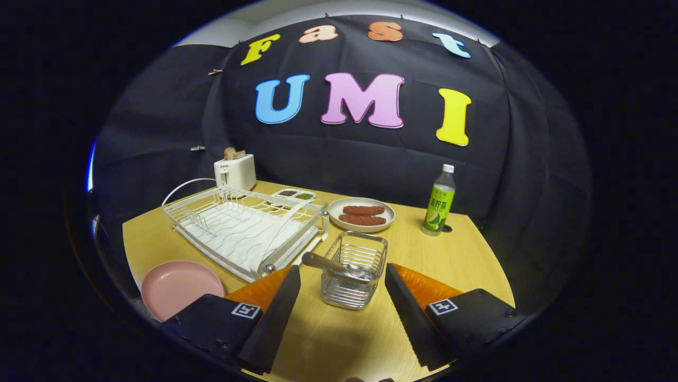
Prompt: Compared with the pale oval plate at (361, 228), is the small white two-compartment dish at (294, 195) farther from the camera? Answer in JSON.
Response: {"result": true}

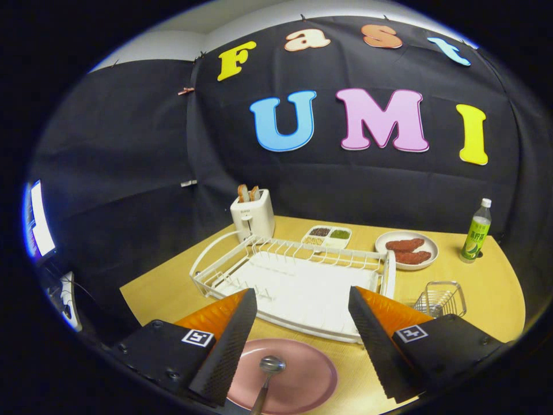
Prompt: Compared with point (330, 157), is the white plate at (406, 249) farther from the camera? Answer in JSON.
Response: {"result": false}

